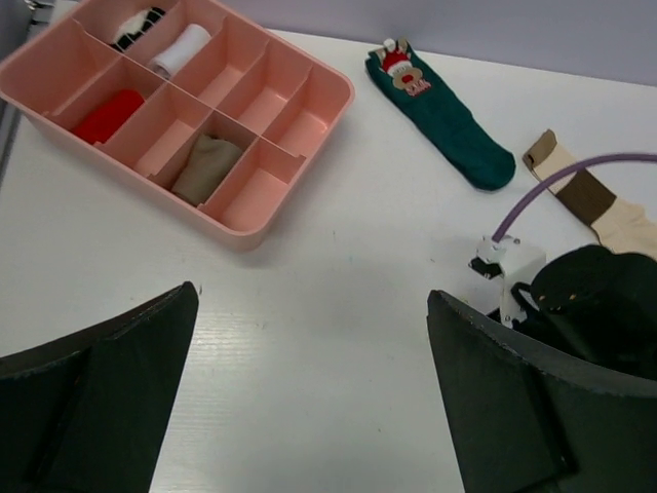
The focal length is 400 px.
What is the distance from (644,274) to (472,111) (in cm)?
42.2

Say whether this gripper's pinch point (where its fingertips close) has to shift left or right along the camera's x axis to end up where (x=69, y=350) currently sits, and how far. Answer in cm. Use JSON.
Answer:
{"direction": "left", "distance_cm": 4.9}

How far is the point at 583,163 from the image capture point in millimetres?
598

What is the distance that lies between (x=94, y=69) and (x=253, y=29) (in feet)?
0.620

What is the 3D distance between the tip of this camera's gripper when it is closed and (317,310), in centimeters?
30.9

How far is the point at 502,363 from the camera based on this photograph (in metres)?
0.086

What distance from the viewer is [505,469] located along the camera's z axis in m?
0.084

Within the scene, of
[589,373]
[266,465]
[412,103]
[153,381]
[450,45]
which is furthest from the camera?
[450,45]

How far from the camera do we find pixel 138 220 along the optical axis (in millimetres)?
450

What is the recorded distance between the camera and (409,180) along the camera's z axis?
53.2 centimetres

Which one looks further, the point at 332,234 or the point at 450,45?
the point at 450,45

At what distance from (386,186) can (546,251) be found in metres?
0.233

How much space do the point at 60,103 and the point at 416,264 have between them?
0.450m

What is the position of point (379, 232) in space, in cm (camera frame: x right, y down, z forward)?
(6.5, -2.0, 49.9)

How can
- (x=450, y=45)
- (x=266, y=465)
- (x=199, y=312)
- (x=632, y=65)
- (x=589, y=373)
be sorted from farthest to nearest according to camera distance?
(x=632, y=65) → (x=450, y=45) → (x=199, y=312) → (x=266, y=465) → (x=589, y=373)

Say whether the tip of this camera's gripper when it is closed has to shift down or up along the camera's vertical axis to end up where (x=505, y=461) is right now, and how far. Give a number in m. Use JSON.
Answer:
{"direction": "down", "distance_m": 0.027}

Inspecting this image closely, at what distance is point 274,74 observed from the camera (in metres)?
0.505

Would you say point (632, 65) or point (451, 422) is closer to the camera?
point (451, 422)

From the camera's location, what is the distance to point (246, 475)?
0.388 m

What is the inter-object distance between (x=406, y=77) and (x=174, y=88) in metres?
0.322

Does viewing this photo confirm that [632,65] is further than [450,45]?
Yes

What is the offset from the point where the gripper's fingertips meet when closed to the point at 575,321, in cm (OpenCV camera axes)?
(16.5, 2.9, 10.6)

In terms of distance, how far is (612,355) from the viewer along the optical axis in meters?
0.256

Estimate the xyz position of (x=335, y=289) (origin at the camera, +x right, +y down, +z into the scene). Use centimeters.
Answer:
(0.9, 4.6, 46.5)

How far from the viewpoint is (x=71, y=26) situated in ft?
1.391

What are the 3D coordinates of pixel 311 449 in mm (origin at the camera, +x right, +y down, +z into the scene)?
(-16, 203, 406)

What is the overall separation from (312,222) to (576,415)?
43.4cm
